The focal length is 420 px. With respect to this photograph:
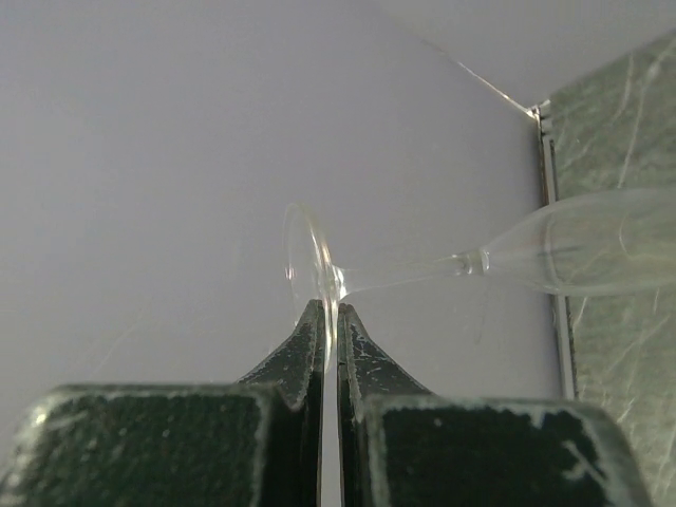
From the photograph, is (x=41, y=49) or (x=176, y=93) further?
(x=176, y=93)

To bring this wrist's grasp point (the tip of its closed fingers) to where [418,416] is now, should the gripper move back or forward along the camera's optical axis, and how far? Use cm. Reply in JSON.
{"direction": "back", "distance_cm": 11.7}

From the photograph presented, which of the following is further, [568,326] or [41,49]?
[568,326]

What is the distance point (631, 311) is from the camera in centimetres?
48.5

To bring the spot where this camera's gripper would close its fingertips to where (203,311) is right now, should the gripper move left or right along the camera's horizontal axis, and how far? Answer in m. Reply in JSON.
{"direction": "left", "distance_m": 0.099}

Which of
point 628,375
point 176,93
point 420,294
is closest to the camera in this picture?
point 176,93

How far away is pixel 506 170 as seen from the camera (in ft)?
1.97

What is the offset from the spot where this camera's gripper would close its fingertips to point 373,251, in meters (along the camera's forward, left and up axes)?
(0.268, -0.035, 0.023)

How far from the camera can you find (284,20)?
1.365 ft

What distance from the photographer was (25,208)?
0.828 ft

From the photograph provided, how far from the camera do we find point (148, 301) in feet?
0.93

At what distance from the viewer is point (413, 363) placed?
0.42 meters

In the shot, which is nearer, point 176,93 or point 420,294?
point 176,93

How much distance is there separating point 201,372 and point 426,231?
287 millimetres

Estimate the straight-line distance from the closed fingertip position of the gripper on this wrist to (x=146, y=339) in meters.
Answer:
0.18

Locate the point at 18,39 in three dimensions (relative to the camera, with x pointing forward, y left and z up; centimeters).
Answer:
(27.1, 21.1, 14.4)

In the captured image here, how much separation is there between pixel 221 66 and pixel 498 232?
395 millimetres

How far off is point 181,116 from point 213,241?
10.5 cm

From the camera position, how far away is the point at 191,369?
28.8 cm

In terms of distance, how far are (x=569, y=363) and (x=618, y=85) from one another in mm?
383

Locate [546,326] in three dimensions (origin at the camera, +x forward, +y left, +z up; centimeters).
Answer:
(56.9, -29.0, -9.8)

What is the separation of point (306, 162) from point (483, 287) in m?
0.27

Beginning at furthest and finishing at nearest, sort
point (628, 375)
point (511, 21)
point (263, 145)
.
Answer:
1. point (511, 21)
2. point (628, 375)
3. point (263, 145)

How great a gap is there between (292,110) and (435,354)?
0.29 m

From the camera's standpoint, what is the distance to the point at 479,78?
61.3cm

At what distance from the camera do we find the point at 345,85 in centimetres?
44.7

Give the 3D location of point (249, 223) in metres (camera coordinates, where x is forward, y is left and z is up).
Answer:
(0.344, 0.072, 0.027)
